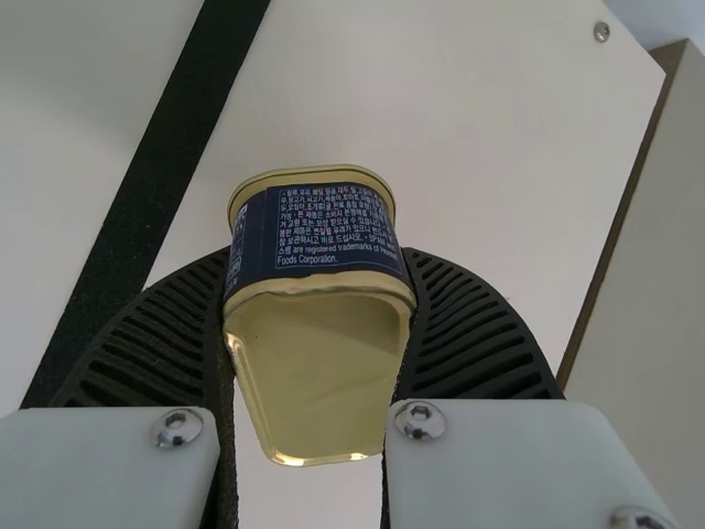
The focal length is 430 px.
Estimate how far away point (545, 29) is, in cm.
27.6
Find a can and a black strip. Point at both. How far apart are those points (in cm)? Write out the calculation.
Can: pixel (320, 300), depth ≈ 9.4 cm
Black strip: pixel (184, 118), depth ≈ 18.7 cm
Gap in the image plane ≈ 9.7 cm
Depth gap = 18.7 − 9.4 = 9.3 cm
Total distance = √(gap in the image plane² + depth gap²) = √(9.7² + 9.3²) = 13.4 cm
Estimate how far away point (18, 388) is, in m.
0.171
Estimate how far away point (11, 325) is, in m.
0.168
